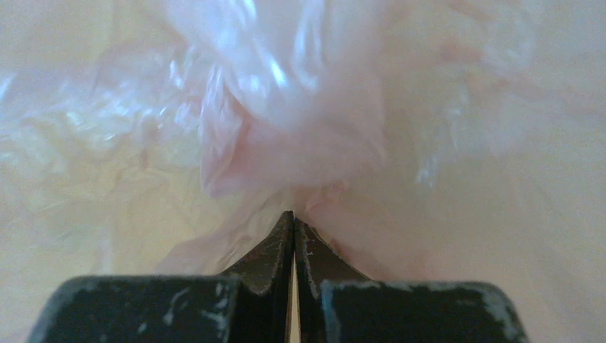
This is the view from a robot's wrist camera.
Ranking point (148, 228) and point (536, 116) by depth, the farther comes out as point (148, 228).
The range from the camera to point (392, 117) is 13.8 cm.
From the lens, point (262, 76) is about 13.7 cm away.
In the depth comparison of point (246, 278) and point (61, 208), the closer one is point (246, 278).
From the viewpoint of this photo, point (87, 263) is 17.4 cm away.
